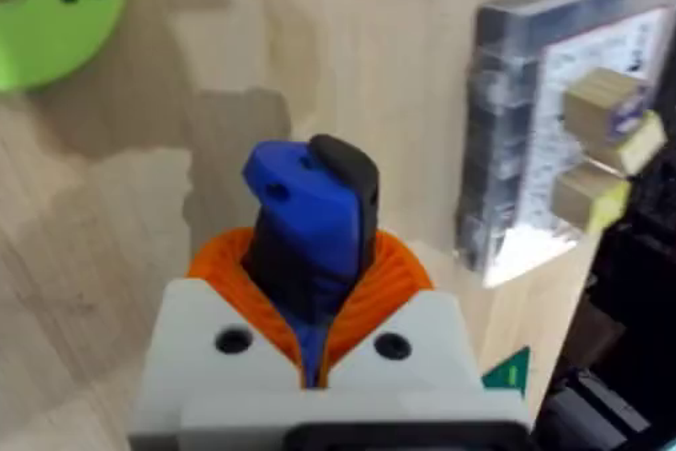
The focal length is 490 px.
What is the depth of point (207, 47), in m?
0.211
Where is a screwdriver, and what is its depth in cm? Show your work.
Pixel: (311, 231)
Edges: (242, 260), (371, 262)
Apparent size = √((371 − 242)² + (262 − 260)²) = 129 px
True size ≈ 4.6 cm
Distance from the camera = focal length × true size / apparent size = 490 × 4.6 / 129 = 17.5 cm
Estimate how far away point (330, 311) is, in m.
0.171
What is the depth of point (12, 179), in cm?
20.5
